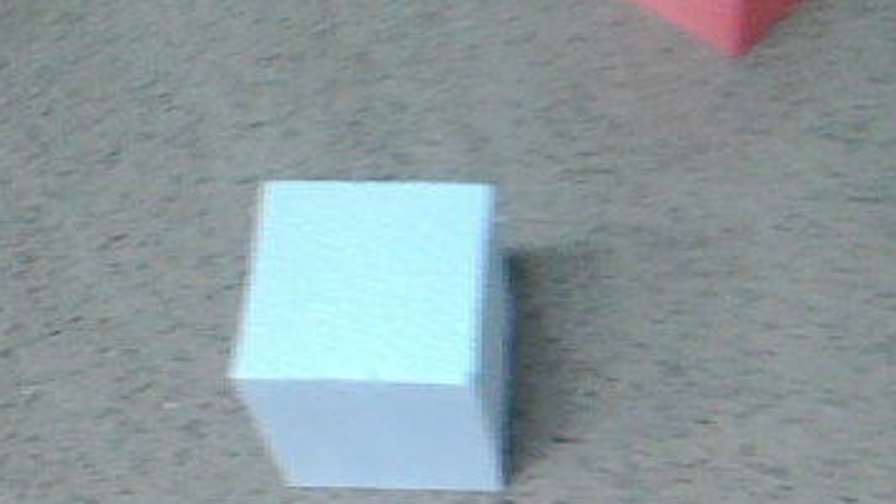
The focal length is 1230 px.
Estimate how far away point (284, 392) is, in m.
0.296
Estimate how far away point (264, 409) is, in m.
0.304
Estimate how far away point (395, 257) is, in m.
0.305
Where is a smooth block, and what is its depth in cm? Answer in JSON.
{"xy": [372, 344], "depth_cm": 29.3}
